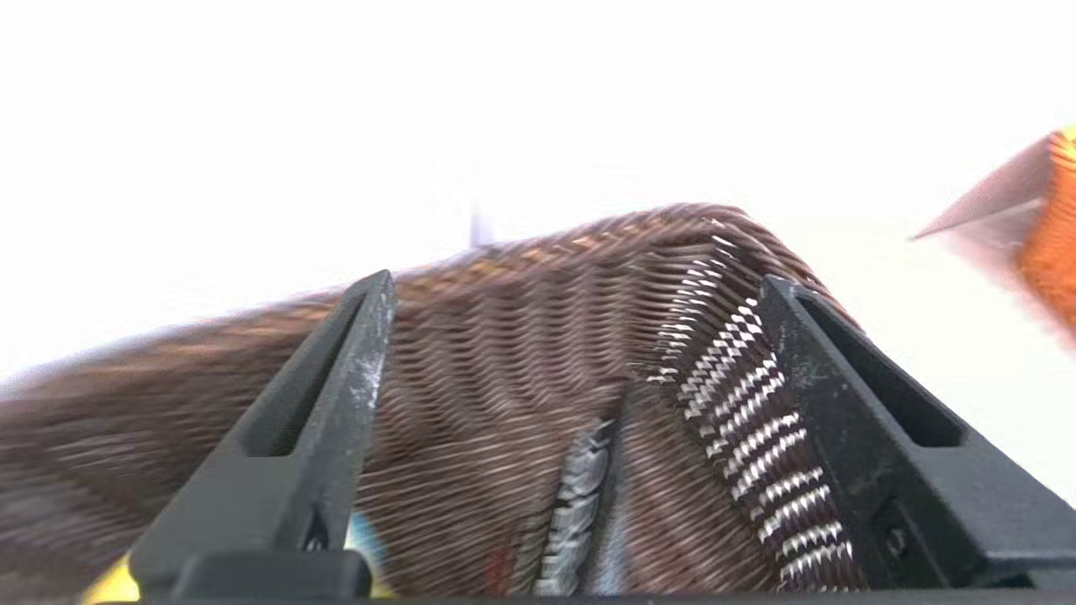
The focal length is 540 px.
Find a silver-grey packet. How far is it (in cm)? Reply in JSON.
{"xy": [581, 497], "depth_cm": 26.0}
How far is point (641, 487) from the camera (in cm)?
26.6
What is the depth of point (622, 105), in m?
0.187
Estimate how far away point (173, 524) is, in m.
0.065
